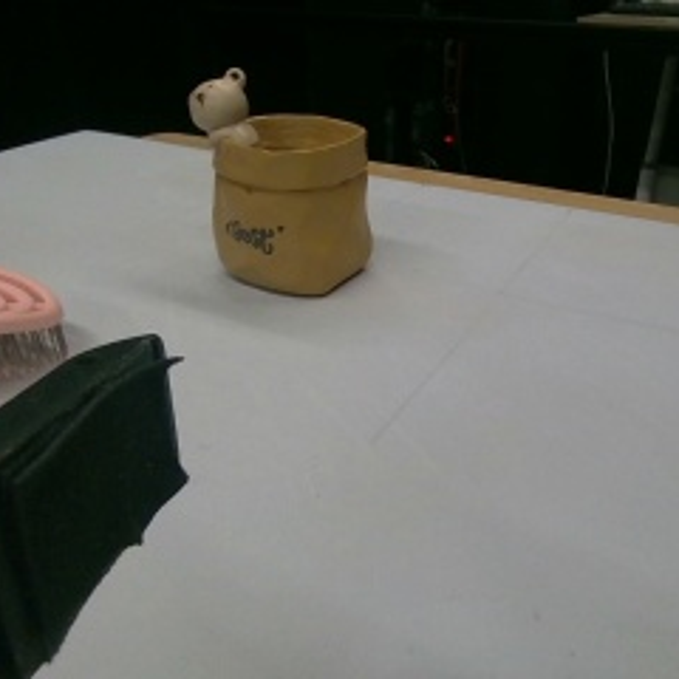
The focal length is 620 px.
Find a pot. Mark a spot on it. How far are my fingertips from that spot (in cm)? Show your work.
Where the fingertips would meet: pixel (471, 375), depth ≈ 11.2 cm
Pot: pixel (292, 205), depth ≈ 29.3 cm
Ahead = object depth - fingertip depth = 29.3 - 11.2 = 18.1 cm
Right of the fingertips ≈ -7.1 cm
Down from the fingertips ≈ -7.1 cm
Total distance = √(ahead² + right² + down²) = √(18.1² + (-7.1)² + (-7.1)²) = 20.7 cm
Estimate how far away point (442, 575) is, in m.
0.175
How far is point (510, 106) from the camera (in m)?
1.820
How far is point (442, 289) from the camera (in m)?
0.330
